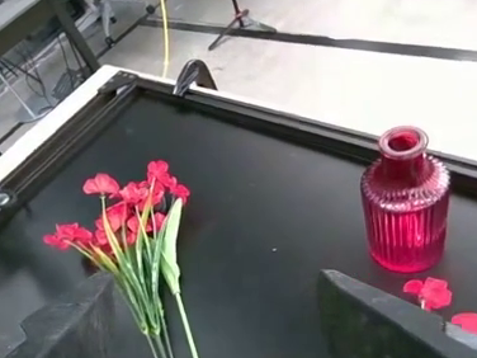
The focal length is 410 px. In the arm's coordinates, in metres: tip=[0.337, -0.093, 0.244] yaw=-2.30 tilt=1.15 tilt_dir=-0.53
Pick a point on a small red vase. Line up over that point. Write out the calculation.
Small red vase: pixel (405, 198)
Spot straight below the gripper: below the image
Gap right in the image ≈ 0.087 m
Gap up in the image ≈ 0.143 m
Image right, in the arm's axes = (cos(yaw), sin(yaw)) = (cos(-2.30), sin(-2.30)) = (-0.666, -0.746)
Image up, in the arm's axes = (-sin(yaw), cos(yaw)) = (0.746, -0.666)
Move = gap right × image right + gap up × image up = 0.087 × (-0.666, -0.746) + 0.143 × (0.746, -0.666) = (0.049, -0.160) m
New position = tip + move = (0.337, -0.093) + (0.049, -0.160) = (0.386, -0.253) m
Distance to move = √(0.049² + (-0.160)²) = 0.167 m
Lined up before the move (within 0.02 m)? 0.167 ≥ 0.02, so no
